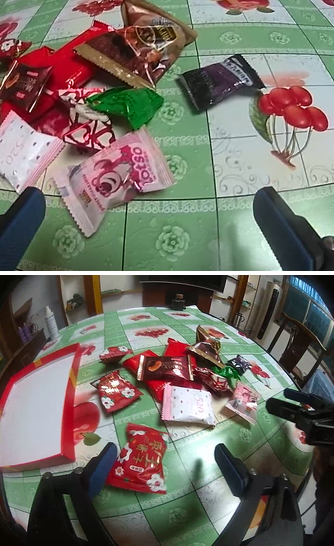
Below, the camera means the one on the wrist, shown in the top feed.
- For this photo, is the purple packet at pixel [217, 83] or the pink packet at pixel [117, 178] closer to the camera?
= pink packet
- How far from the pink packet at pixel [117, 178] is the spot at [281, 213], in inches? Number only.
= 3.7
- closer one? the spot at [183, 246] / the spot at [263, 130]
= spot at [183, 246]
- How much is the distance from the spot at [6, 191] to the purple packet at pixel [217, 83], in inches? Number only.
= 7.7
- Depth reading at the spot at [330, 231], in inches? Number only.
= 5.3
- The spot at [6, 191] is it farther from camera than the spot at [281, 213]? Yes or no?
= Yes.
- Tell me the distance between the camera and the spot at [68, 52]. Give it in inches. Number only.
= 8.9
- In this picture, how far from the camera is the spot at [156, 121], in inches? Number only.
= 7.8
